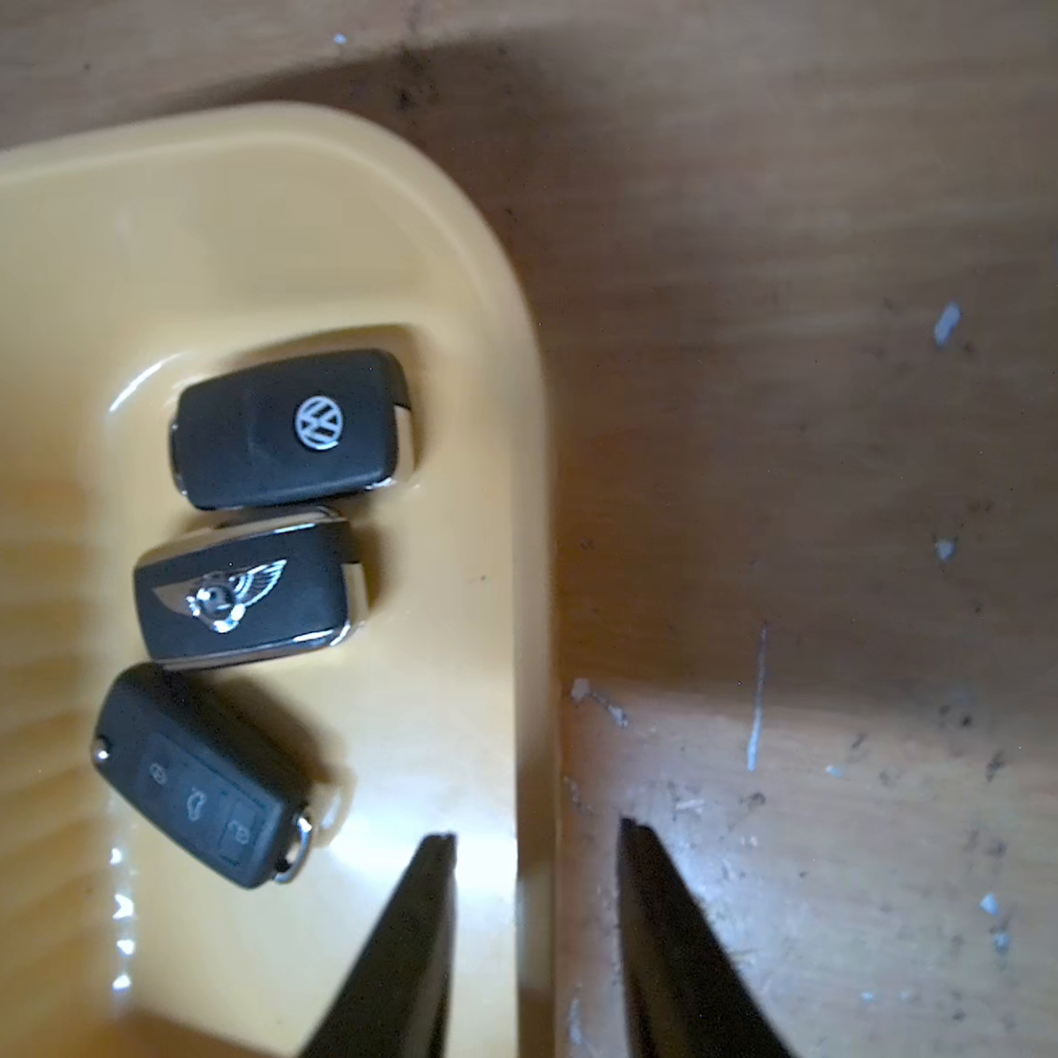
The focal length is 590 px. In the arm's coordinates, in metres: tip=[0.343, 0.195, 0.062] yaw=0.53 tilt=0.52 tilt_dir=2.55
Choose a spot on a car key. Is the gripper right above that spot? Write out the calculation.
Car key: at (185, 758)
Going straight down, the gripper lands at: (525, 861)
Offset right in the picture ≈ -0.093 m
Offset up in the picture ≈ -0.003 m
Picture right, in the arm's axes = (cos(yaw), sin(yaw)) = (cos(0.53), sin(0.53)) = (0.863, 0.506)
Picture up, in the arm's axes = (-sin(yaw), cos(yaw)) = (-0.506, 0.863)
Move = offset right × picture right + offset up × picture up = -0.093 × (0.863, 0.506) + (-0.003) × (-0.506, 0.863) = (-0.079, -0.050) m
New position = tip + move = (0.343, 0.195) + (-0.079, -0.050) = (0.264, 0.145) m
Distance to move = √((-0.079)² + (-0.050)²) = 0.093 m
Lined up (within 0.02 m)? 0.093 ≥ 0.02, so no
